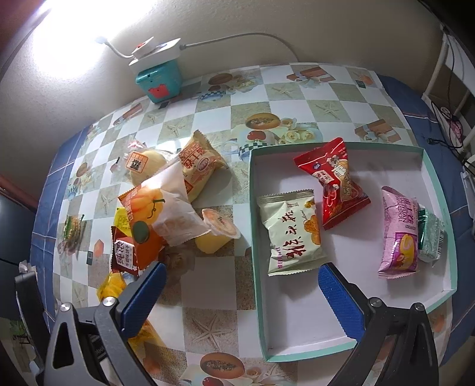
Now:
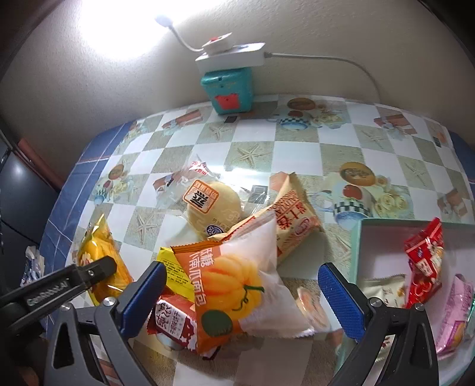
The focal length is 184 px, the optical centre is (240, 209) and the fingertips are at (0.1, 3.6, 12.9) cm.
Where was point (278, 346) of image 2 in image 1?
[206, 265]
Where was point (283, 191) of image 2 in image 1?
[187, 144]
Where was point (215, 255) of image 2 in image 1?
[138, 189]
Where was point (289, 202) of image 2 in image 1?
[191, 149]
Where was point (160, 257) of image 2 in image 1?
[117, 215]
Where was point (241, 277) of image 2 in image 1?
[150, 196]
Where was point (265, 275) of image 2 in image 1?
[167, 193]
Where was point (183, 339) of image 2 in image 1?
[134, 268]
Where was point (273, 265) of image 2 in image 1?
[180, 190]
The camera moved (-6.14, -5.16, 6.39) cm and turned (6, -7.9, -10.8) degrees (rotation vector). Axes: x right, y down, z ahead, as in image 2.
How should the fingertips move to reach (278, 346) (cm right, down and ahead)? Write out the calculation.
Match in image 1: (206, 265)
Lens distortion: too large to triangulate
Depth by eye ≈ 13.9 cm
Right of the camera ≈ 3.7 cm
Down from the camera ≈ 13.3 cm
From the fingertips = (right, down, depth) − fingertips = (3.7, 13.3, 13.9) − (0.1, 3.6, 12.9) = (3.6, 9.7, 1.0) cm
Is that point where the fingertips would close? no
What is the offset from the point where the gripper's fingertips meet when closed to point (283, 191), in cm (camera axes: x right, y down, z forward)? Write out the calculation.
Match in image 1: (187, 144)
Lens distortion: too large to triangulate
Depth by eye ≈ 16.7 cm
Right of the camera = (x − centre x) × depth / focal length = (283 − 240) × 16.7 / 184 = 3.9 cm
Down from the camera = (y − centre y) × depth / focal length = (191 − 209) × 16.7 / 184 = -1.6 cm
From the fingertips = (right, down, depth) − fingertips = (3.9, -1.6, 16.7) − (0.1, 3.6, 12.9) = (3.8, -5.2, 3.8) cm
Is that point where the fingertips would close? no
